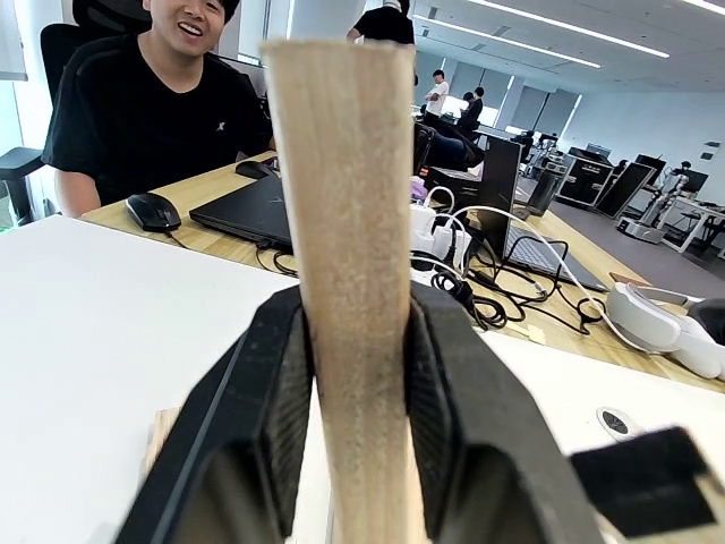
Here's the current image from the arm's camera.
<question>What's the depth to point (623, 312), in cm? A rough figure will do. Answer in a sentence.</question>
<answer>From where the picture was taken, point (623, 312) is about 57 cm away.</answer>
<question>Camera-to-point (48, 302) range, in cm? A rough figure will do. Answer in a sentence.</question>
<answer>Along the camera's viewing axis, point (48, 302) is 31 cm out.</answer>
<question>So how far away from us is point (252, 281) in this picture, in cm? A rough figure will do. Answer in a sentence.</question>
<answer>The depth of point (252, 281) is 43 cm.</answer>
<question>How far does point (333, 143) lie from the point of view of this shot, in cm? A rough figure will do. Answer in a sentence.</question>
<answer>Relative to the camera, point (333, 143) sits at a depth of 6 cm.</answer>
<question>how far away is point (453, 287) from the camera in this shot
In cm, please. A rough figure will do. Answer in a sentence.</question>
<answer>The distance from the camera to point (453, 287) is 49 cm.</answer>
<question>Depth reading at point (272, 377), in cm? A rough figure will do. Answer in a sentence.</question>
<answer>Looking through the camera, point (272, 377) is about 6 cm away.</answer>
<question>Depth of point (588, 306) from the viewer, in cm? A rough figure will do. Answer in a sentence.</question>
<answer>The camera sees point (588, 306) at a depth of 65 cm.</answer>
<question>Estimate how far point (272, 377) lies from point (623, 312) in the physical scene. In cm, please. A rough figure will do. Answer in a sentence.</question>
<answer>The segment joining point (623, 312) and point (272, 377) has a length of 68 cm.</answer>
